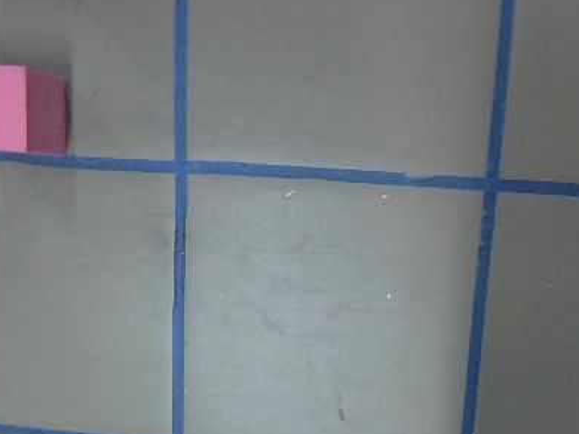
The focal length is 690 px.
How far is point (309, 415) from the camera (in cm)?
54.9
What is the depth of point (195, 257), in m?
0.541
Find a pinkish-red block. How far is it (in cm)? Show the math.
Position in the image: (3, 107)
Edge pixels: (3, 151), (8, 66)
Apparent span = sqrt((8 - 3)^2 + (151 - 66)^2) = 85 px
True span: about 5.8 cm
Depth = focal length * true span / apparent span = 690 * 5.8 / 85 = 47.1 cm
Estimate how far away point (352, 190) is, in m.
0.521
